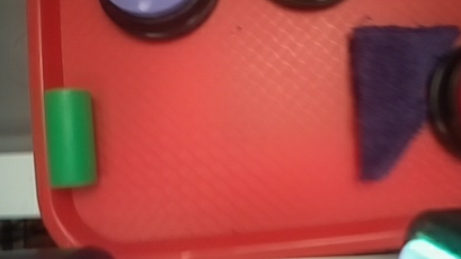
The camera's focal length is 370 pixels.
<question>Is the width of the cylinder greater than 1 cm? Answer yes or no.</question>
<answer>Yes.</answer>
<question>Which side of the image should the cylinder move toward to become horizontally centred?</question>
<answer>Right.</answer>
